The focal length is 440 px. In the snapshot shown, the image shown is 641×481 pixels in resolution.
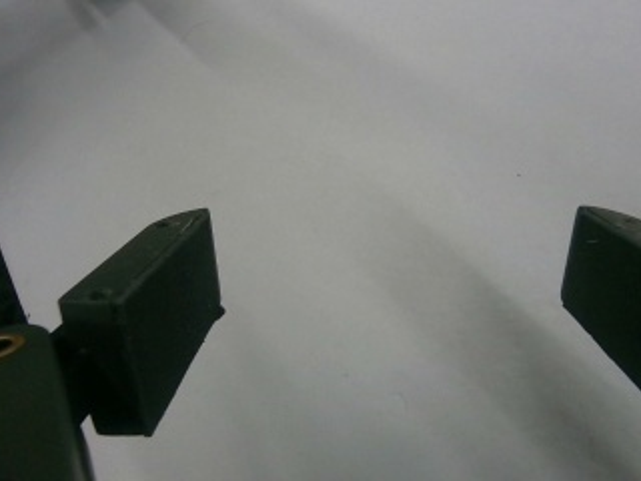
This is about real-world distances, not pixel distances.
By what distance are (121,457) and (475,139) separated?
0.580 feet

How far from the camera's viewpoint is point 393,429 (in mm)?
130

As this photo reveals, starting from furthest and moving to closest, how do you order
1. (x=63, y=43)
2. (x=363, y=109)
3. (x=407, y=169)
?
(x=63, y=43), (x=363, y=109), (x=407, y=169)

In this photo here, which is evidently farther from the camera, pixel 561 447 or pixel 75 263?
pixel 75 263

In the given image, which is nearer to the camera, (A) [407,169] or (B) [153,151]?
(A) [407,169]

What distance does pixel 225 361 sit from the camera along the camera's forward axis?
16.4 cm

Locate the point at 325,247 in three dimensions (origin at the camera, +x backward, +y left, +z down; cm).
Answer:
(-16.9, -0.2, 0.3)

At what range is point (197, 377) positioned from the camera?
0.17 metres

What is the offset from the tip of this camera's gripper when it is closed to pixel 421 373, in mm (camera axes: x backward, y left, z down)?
(-23, -13, 35)

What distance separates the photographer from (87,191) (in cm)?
24.1

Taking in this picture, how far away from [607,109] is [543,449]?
11.9cm

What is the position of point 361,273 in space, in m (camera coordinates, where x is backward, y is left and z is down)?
(-0.158, -0.015, 0.012)

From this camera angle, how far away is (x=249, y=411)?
151mm

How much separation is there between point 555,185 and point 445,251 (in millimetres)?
44

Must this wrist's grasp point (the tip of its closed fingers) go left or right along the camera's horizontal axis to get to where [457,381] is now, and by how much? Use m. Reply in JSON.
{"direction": "right", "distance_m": 0.023}

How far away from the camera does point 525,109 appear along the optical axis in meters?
0.16

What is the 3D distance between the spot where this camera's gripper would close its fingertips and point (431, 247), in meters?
0.05

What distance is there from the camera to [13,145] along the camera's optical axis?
0.29m

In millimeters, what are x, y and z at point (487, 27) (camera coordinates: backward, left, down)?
(-187, -75, -95)

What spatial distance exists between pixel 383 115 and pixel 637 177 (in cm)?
10.0

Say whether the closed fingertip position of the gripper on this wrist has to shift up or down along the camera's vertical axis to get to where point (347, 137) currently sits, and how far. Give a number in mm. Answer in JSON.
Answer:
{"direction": "up", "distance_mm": 51}

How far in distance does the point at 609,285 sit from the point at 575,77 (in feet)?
0.38

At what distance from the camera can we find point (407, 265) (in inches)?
6.00

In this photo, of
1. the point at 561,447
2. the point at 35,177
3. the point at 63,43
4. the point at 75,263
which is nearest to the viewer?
the point at 561,447

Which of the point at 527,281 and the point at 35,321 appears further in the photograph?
the point at 35,321

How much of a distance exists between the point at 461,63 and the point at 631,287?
139 mm

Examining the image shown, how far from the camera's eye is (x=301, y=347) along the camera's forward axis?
15.5 centimetres
